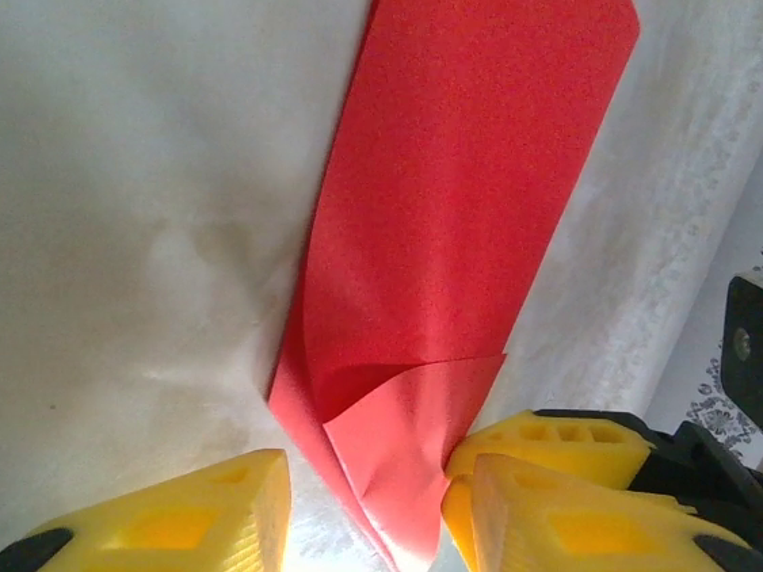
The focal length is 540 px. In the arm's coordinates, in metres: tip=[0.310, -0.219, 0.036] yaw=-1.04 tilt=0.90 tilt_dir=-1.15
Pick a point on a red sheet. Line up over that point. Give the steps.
Red sheet: pixel (492, 58)
Going straight down, the gripper lands at: (299, 423)
Gap right in the picture: about 0.057 m
Gap up in the picture: about 0.061 m
Picture right, in the arm's axes = (cos(yaw), sin(yaw)) = (cos(-1.04), sin(-1.04)) = (0.506, -0.862)
Picture up, in the arm's axes = (-sin(yaw), cos(yaw)) = (0.862, 0.506)
Move = gap right * picture right + gap up * picture up = 0.057 * (0.506, -0.862) + 0.061 * (0.862, 0.506) = (0.081, -0.018) m
Target = tip + move = (0.310, -0.219) + (0.081, -0.018) = (0.391, -0.237) m
Length of the move = sqrt(0.081^2 + (-0.018)^2) = 0.083 m
Lined up to begin with (within 0.02 m)? 0.083 >= 0.02, so no
